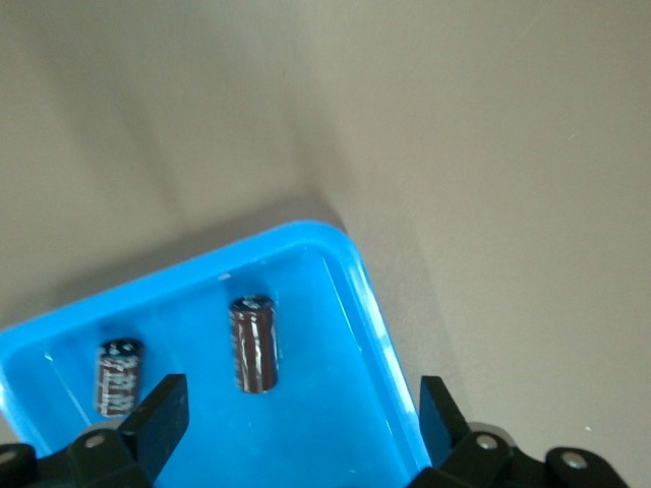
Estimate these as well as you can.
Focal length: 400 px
Input: What lateral and vertical jog brings the TCP onto the line toward the tray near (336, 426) (cm)? Just the number. Count left and up as positive.
Output: -1.6, -8.9
Input: Must the end effector translate rightward to align with the dark brown electrolytic capacitor near (251, 312)? Reply YES or NO.
Output: NO
Input: The dark brown electrolytic capacitor near (251, 312) relative to the end effector axis, up/down, as seen from the wrist camera (cm)? Just the number. Count up as positive.
Output: 1.5
